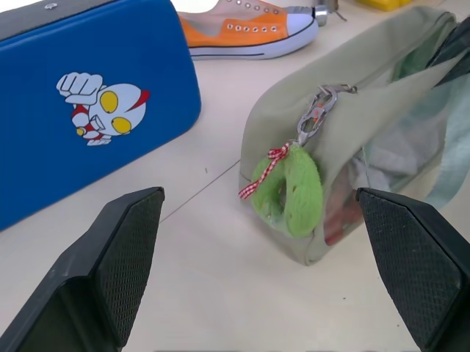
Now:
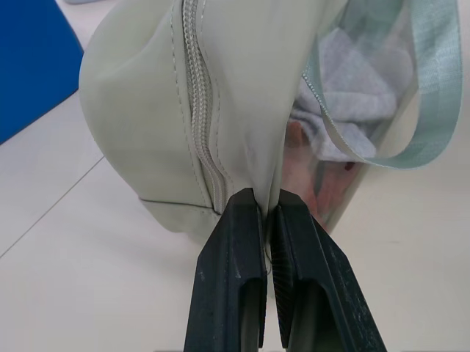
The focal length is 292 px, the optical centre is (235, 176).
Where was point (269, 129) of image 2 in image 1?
moved
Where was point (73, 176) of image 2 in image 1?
[185, 196]
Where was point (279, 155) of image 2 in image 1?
moved
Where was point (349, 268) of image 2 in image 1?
on the gripper
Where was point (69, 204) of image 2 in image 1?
[181, 216]
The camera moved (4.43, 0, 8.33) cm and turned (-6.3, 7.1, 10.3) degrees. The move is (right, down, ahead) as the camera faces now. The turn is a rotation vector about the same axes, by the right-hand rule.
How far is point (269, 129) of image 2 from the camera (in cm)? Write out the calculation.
Same point in image 1: it moved, so can't triangulate
Estimated depth ~ 7.7 cm
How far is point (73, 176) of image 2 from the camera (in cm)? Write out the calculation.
Same point in image 1: (185, 196)
Lens distortion: small
Corrected for the turn = (185, 196) rotated by (6.3, -7.1, -10.3) degrees = (149, 176)
Parallax in x = 149 - 73 = 76 px
Pixels from centre = 149 - 235 = -86 px
Depth = (focal length * move right - pixels from centre * move ahead) / parallax = (292 * 4.43 - (-86) * 8.33) / 76 = (1293.56 - (-716.38)) / 76 = 2009.94 / 76 = 26.4 cm
